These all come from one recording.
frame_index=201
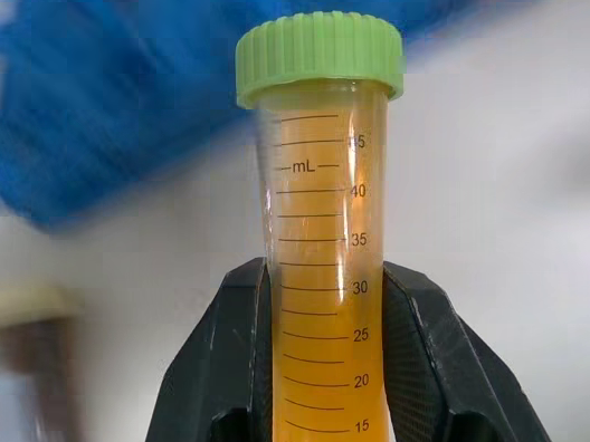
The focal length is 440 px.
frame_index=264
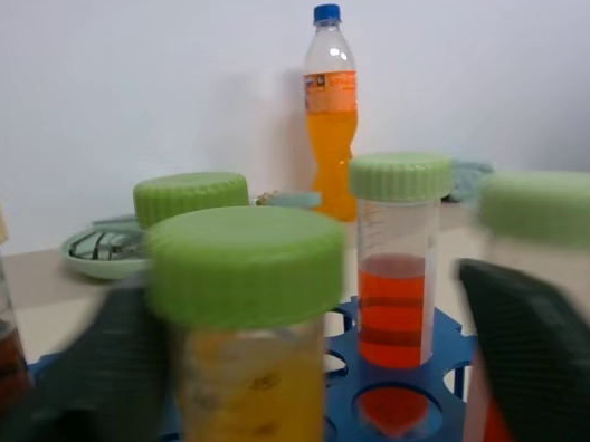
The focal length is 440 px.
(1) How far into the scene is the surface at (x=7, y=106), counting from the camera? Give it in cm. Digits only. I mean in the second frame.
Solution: 45.4
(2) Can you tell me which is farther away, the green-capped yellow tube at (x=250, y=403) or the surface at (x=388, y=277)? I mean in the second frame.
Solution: surface at (x=388, y=277)
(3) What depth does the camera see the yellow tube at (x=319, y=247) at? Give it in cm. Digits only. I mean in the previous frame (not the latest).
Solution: 8.4
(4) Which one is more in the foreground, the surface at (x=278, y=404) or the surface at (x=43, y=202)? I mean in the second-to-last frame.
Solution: surface at (x=278, y=404)
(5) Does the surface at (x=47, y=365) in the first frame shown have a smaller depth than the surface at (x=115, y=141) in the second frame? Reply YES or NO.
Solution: YES.
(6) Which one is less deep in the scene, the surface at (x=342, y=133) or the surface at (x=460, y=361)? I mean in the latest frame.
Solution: surface at (x=460, y=361)
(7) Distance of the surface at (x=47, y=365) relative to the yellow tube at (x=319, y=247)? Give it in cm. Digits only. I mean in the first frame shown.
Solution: 13.3
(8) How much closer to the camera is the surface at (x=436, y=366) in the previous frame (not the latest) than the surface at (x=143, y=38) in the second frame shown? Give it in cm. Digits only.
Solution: 42.9
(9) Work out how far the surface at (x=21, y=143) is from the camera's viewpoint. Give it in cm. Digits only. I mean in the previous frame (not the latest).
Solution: 15.0
